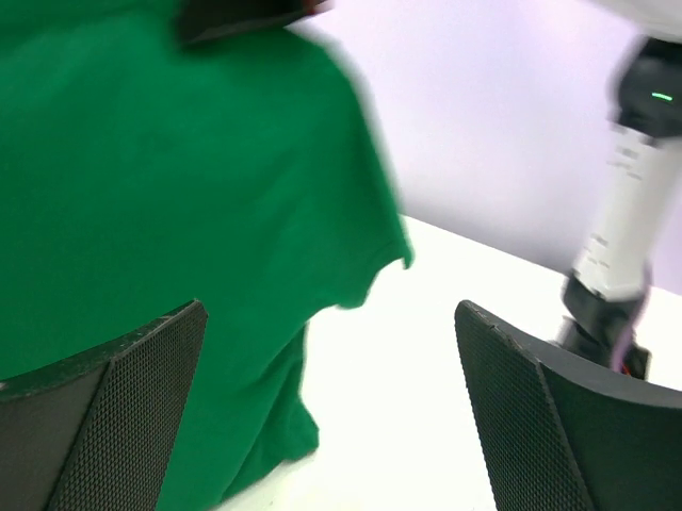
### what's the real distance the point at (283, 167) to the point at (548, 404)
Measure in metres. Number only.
0.241

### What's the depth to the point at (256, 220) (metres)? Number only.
0.295

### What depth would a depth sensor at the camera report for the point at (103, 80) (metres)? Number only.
0.226

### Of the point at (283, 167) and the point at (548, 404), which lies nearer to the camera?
point at (548, 404)

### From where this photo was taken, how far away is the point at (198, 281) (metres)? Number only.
0.290

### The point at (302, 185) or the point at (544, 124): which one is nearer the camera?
point at (302, 185)

